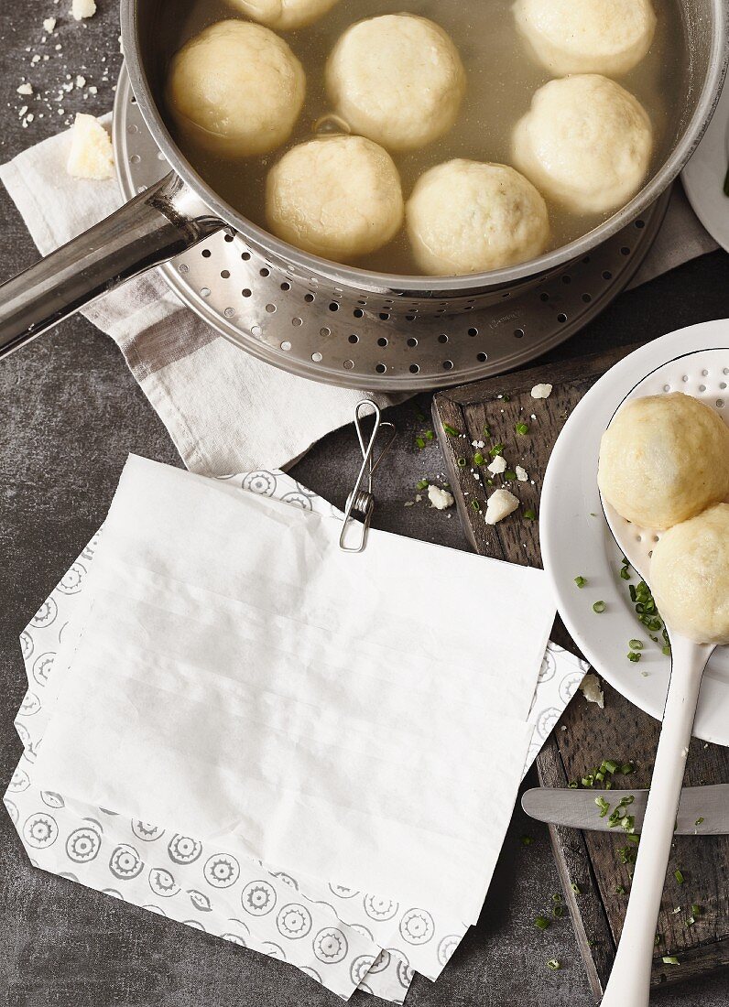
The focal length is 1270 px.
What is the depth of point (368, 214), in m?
0.499
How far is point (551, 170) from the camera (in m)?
0.507
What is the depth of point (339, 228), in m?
0.499
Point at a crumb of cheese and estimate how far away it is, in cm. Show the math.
Location: (90, 149)
Edge pixels: (81, 113), (95, 178)
Size in pixels = sqrt((95 - 81)**2 + (178 - 113)**2) = 66 px
Physical size ~ 3.0 cm
Distance = focal length * physical size / size in pixels = 1270 * 3.0 / 66 = 57.7 cm
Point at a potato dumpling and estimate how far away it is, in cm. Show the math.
Location: (474, 219)
Edge pixels: (407, 221), (547, 215)
Size in pixels = sqrt((547 - 407)**2 + (221 - 215)**2) = 140 px
Physical size ~ 5.5 cm
Distance = focal length * physical size / size in pixels = 1270 * 5.5 / 140 = 49.9 cm
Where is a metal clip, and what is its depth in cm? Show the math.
Location: (365, 473)
Edge pixels: (352, 552), (375, 405)
Size in pixels = sqrt((375 - 352)**2 + (552 - 405)**2) = 149 px
Physical size ~ 6.7 cm
Distance = focal length * physical size / size in pixels = 1270 * 6.7 / 149 = 57.1 cm
